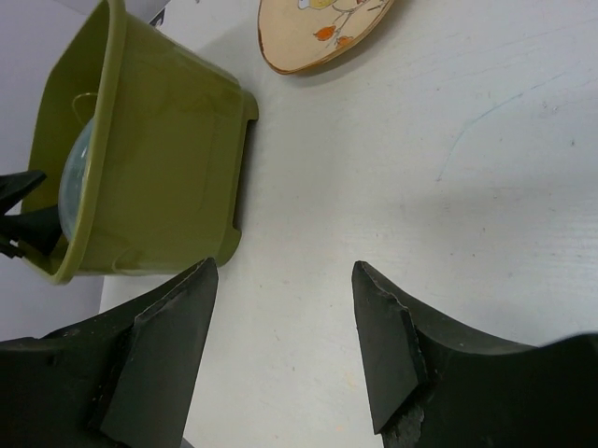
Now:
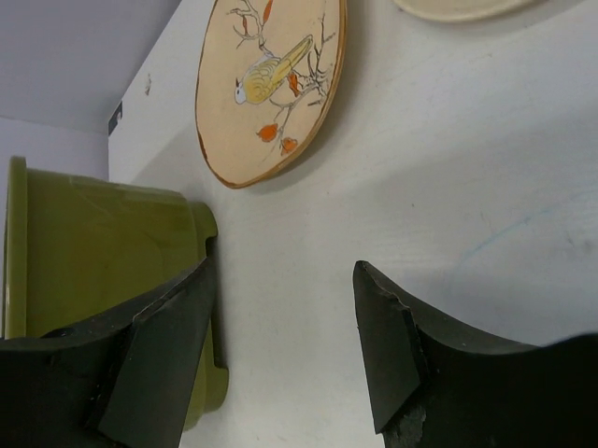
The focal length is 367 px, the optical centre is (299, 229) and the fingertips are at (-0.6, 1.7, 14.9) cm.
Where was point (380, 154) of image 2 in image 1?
[420, 52]
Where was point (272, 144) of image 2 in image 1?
[327, 42]
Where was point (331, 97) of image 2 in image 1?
[391, 2]
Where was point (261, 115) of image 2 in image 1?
[321, 18]
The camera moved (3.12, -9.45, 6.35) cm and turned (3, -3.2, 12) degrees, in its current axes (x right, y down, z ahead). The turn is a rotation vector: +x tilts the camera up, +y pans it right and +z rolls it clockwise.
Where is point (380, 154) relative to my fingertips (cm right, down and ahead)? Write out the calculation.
In image 1: (420, 52)
Lens distortion: small
Without the rotation = (420, 52) rotated by (-3, 3.2, -12) degrees = (402, 49)
Shift in y = 49 - 154 = -105 px
Pixels from centre = 49 - 229 = -180 px
Depth = (focal length * move down - pixels from centre * move ahead) / shift = (367 * (-9.45) - (-180) * 6.35) / (-105) = (-3468.15 - (-1143)) / (-105) = -2325.15 / (-105) = 22.1 cm
Right of the camera = (x - centre x) * depth / focal length = (380 - 299) * 22.1 / 367 = 4.9 cm
Down from the camera = (y - centre y) * depth / focal length = (154 - 229) * 22.1 / 367 = -4.5 cm
From the fingertips = (right, down, depth) - fingertips = (4.9, -4.5, 22.1) - (-0.6, 1.7, 14.9) = (5.5, -6.2, 7.2) cm
Between the fingers? no
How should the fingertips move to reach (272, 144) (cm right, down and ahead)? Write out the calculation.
In image 1: (327, 42)
Lens distortion: small
Without the rotation = (327, 42) rotated by (-3, 3.2, -12) degrees = (310, 61)
Shift in y = 61 - 144 = -83 px
Pixels from centre = 61 - 229 = -168 px
Depth = (focal length * move down - pixels from centre * move ahead) / shift = (367 * (-9.45) - (-168) * 6.35) / (-83) = (-3468.15 - (-1066.8)) / (-83) = -2401.35 / (-83) = 28.9 cm
Right of the camera = (x - centre x) * depth / focal length = (272 - 299) * 28.9 / 367 = -2.1 cm
Down from the camera = (y - centre y) * depth / focal length = (144 - 229) * 28.9 / 367 = -6.7 cm
From the fingertips = (right, down, depth) - fingertips = (-2.1, -6.7, 28.9) - (-0.6, 1.7, 14.9) = (-1.5, -8.4, 14.0) cm
Between the fingers? no
